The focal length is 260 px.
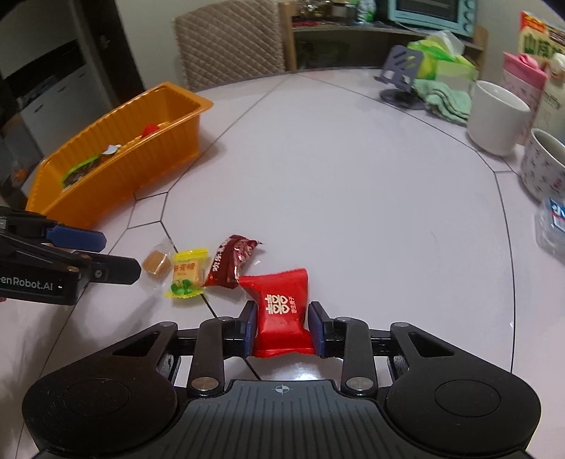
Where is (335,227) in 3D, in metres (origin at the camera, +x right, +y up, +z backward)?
(0.046, 0.014, -0.223)

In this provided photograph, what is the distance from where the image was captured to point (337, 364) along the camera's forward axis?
158 mm

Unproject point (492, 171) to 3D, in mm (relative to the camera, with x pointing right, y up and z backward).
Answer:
(266, 92, -246)

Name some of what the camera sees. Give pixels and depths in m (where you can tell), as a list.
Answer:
- bright red packet [282, 311]: 0.133 m
- yellow candy [185, 273]: 0.196 m
- quilted chair [230, 42]: 0.825 m
- dark red packet [231, 259]: 0.196 m
- orange tray [117, 165]: 0.240 m
- clear-wrapped brown candy [157, 262]

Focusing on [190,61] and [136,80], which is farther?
[136,80]

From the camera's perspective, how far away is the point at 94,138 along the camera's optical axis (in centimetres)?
33.8

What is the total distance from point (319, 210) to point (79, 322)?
0.258 metres

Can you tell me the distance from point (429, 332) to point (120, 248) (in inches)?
11.56

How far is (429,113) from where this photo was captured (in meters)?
0.336

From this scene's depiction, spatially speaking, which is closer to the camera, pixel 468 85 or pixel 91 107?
pixel 468 85

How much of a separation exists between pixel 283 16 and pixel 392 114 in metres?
0.740

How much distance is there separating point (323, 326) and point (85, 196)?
0.289 m

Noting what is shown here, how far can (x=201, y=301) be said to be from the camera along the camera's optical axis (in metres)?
0.197

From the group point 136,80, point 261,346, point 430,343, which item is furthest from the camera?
point 136,80

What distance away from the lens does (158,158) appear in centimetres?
27.9

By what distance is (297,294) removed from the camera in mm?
145

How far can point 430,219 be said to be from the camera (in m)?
0.216

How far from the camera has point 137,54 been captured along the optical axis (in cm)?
93.7
